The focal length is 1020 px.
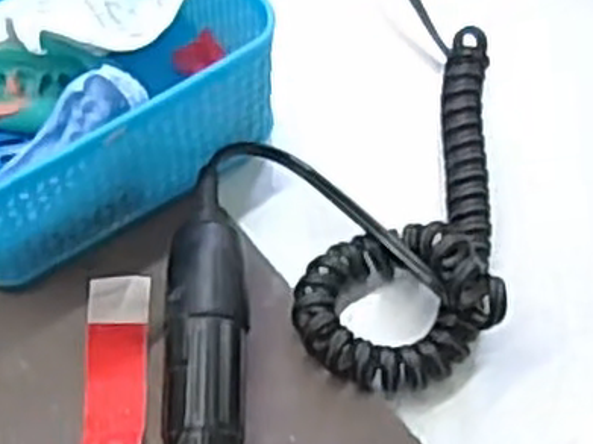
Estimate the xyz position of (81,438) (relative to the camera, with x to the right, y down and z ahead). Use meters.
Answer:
(-0.071, 0.072, 0.332)

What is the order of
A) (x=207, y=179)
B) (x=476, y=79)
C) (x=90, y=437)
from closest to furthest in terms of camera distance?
(x=90, y=437) < (x=207, y=179) < (x=476, y=79)

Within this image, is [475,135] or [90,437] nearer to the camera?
[90,437]

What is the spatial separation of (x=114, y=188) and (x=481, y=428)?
5.86 inches

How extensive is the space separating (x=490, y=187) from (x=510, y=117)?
33 mm

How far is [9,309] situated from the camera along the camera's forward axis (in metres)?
0.358

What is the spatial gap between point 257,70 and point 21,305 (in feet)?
0.387

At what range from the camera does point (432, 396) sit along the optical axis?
13.78 inches

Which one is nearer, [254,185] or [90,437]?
[90,437]

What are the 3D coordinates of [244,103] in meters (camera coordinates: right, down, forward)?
(-0.019, -0.042, 0.367)

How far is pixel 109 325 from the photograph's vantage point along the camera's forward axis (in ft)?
1.134

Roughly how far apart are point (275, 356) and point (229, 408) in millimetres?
38

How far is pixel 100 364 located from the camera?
1.133 ft

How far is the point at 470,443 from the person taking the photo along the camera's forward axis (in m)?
0.341

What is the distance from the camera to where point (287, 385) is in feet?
1.137

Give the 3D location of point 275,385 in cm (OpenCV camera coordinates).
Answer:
(-0.7, 5.6, 34.7)

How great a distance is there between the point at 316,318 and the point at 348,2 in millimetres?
165

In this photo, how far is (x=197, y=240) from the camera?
0.348 meters

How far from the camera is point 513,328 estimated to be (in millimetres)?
364

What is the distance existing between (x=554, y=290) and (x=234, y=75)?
0.137m

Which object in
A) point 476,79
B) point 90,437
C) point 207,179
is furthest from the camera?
point 476,79

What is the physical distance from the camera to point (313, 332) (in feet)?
1.137
